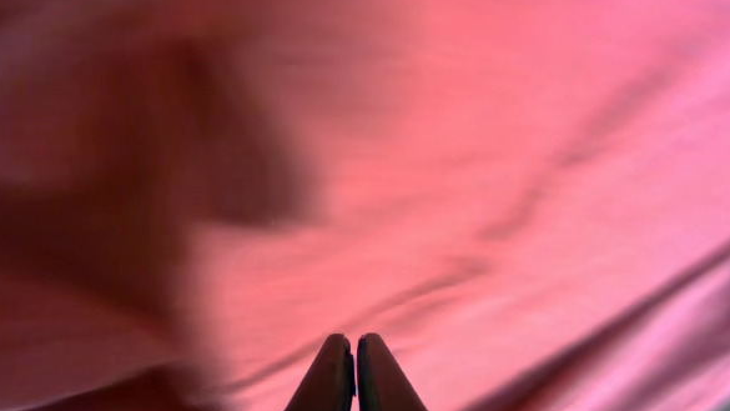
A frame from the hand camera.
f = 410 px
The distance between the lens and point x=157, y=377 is 11.7 cm.
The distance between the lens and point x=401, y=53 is 11.3 cm.
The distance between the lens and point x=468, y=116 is 12.8 cm.
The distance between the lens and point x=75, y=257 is 9.8 cm.
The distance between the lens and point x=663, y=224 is 18.7 cm.
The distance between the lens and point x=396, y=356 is 15.1 cm.
